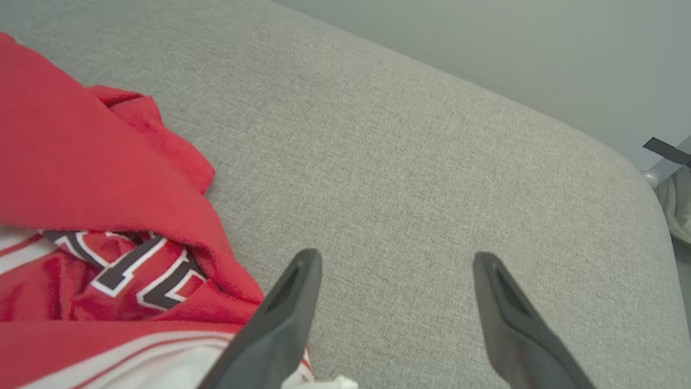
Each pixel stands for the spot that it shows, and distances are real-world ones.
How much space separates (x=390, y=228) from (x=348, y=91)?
0.13 m

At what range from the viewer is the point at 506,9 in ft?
1.54

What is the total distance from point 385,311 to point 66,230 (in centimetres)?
15.2

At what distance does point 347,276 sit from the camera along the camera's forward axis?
216mm

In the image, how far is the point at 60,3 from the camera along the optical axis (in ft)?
1.01

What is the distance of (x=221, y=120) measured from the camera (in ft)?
0.88

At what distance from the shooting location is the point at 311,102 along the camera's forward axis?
0.30 metres

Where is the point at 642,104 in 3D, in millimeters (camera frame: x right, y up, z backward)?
(387, 119, -471)

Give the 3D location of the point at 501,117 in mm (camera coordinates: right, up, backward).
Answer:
(144, 71, -350)

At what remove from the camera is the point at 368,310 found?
0.21m

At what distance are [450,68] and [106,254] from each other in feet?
1.65

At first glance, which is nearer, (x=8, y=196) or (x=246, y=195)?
(x=8, y=196)

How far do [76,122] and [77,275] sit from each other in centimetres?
7.8

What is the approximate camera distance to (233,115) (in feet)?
0.89

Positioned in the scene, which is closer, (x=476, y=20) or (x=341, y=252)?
(x=341, y=252)

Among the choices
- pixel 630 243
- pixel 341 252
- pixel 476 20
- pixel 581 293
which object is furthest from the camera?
pixel 476 20

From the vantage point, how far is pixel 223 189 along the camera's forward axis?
9.26 inches

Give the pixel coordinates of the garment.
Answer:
[1, 142]
